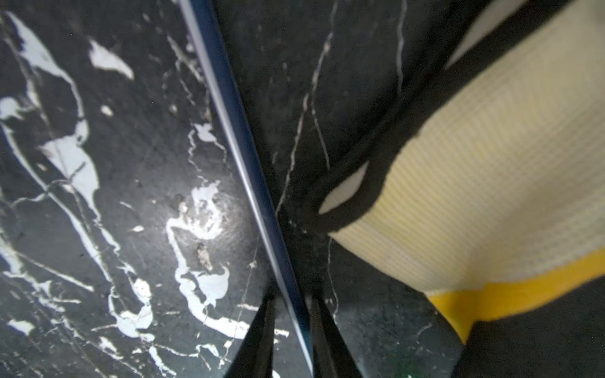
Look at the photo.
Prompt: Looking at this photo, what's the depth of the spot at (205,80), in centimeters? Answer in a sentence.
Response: From where the picture was taken, the spot at (205,80) is about 5.6 cm away.

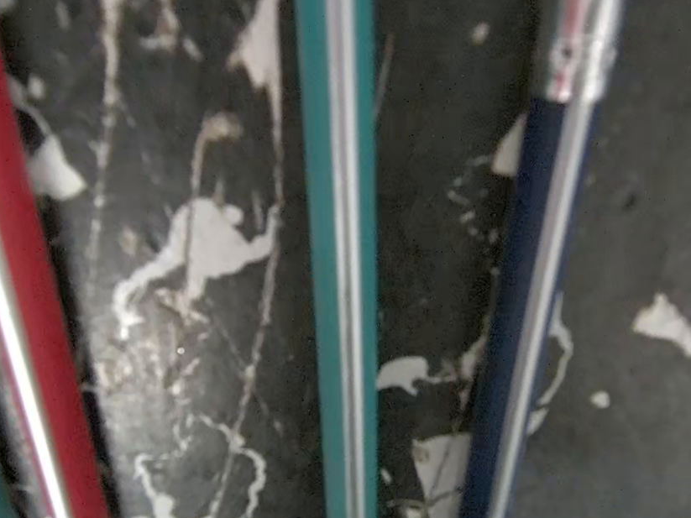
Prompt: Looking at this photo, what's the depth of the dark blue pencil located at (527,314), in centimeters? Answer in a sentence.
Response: From where the picture was taken, the dark blue pencil located at (527,314) is about 6.2 cm away.

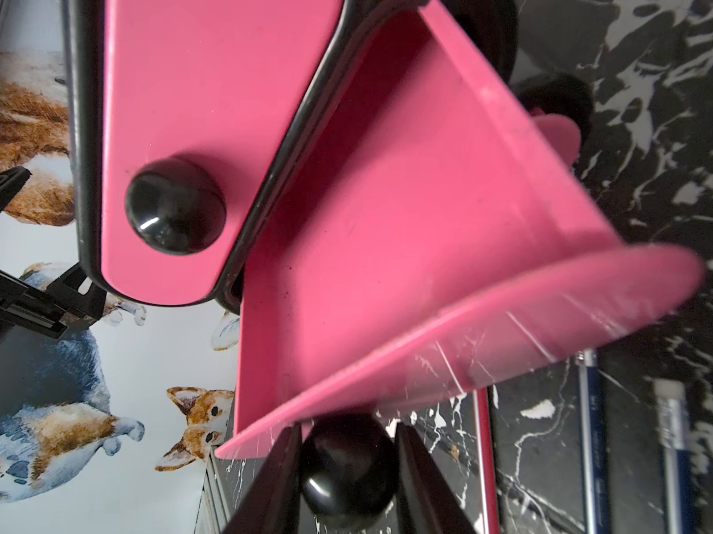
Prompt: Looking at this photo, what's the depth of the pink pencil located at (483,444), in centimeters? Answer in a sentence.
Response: From where the picture was taken, the pink pencil located at (483,444) is about 15.0 cm away.

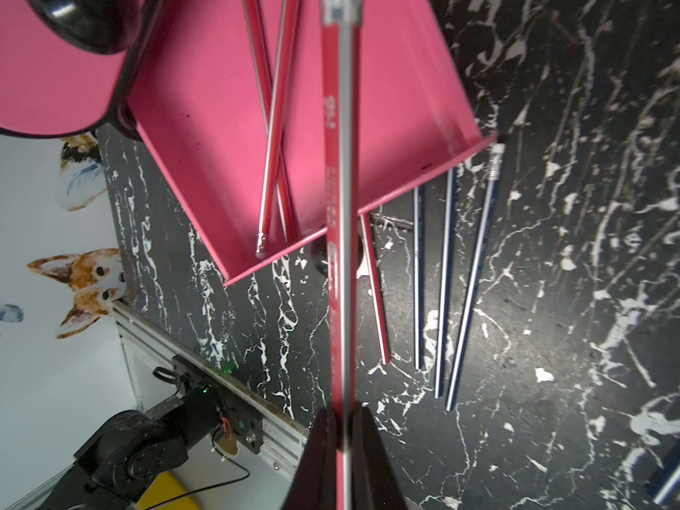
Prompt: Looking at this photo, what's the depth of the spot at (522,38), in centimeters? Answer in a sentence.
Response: From where the picture was taken, the spot at (522,38) is about 15.4 cm away.

